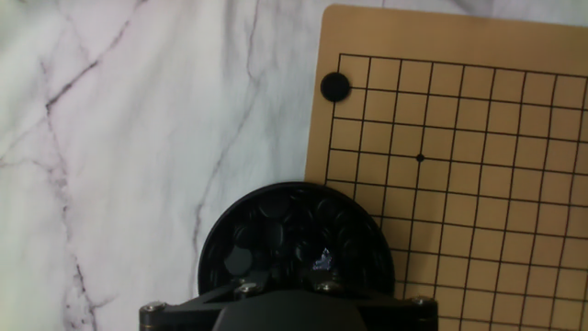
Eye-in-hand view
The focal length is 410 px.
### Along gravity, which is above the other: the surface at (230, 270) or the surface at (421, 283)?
the surface at (230, 270)

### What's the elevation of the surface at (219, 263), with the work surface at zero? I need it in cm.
approx. 4.0 cm

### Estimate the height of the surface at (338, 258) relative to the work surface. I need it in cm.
approx. 4.3 cm

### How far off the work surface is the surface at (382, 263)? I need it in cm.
approx. 4.4 cm

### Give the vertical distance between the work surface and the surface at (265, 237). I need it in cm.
approx. 3.8 cm

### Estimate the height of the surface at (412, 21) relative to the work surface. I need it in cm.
approx. 0.0 cm

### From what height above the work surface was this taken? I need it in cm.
approx. 31.1 cm

